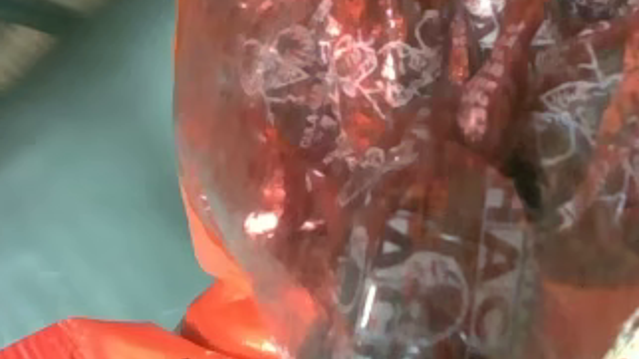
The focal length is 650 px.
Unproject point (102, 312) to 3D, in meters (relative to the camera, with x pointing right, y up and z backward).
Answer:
(-0.069, -0.042, -0.220)

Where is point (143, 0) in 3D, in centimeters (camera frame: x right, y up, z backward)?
(-5.1, 5.3, -19.3)

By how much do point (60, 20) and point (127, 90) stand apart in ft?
0.094

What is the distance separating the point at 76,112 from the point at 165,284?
61 mm

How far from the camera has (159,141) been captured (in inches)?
8.05

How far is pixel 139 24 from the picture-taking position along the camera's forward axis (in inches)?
7.73

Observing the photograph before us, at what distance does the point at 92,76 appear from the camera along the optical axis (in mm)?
204

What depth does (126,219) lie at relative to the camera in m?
0.212

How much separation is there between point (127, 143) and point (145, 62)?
26 mm

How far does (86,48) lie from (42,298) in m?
0.084

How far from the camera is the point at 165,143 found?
0.204 m

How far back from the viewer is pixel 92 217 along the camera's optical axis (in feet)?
0.704

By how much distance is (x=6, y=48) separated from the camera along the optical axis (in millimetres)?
180

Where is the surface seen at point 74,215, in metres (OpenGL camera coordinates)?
(-0.077, -0.011, -0.216)

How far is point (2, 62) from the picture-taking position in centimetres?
18.5

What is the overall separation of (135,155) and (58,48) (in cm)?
3.9

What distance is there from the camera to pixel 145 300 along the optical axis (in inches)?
8.50

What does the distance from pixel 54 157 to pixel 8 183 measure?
0.019 m
